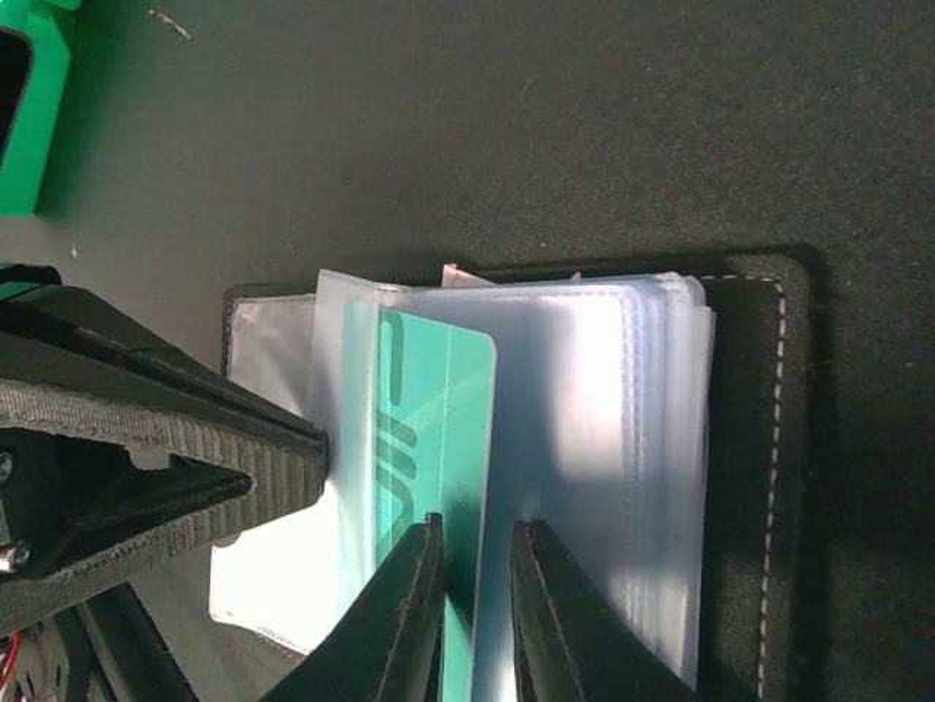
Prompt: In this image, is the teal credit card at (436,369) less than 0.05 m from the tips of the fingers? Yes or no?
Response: Yes.

